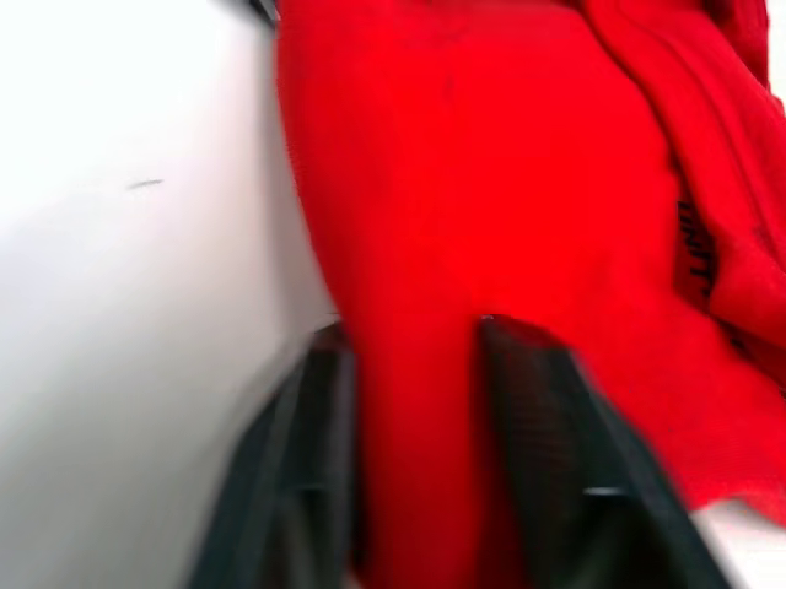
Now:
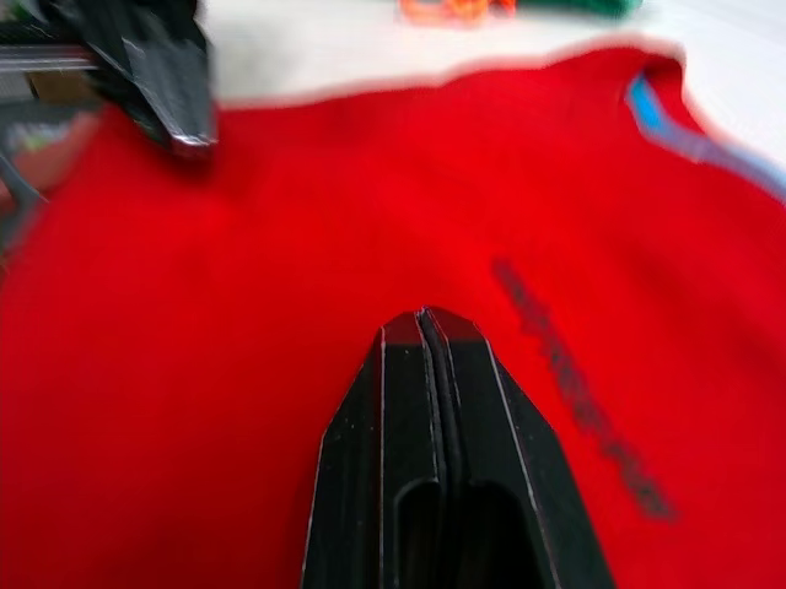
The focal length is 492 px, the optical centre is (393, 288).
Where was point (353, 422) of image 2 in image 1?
on the gripper
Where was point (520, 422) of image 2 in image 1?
on the gripper
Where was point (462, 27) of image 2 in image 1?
out of view
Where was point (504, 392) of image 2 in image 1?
on the gripper
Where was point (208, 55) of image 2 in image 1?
out of view
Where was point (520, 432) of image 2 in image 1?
on the gripper
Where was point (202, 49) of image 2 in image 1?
out of view
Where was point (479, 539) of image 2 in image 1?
on the gripper
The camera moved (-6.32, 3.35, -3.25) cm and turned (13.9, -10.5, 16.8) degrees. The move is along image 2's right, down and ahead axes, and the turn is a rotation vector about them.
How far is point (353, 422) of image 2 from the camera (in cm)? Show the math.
In image 1: it moves with the camera, so can't triangulate
Estimated depth ≈ 6.4 cm
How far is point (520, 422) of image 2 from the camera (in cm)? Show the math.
In image 1: it moves with the camera, so can't triangulate
Estimated depth ≈ 6.3 cm
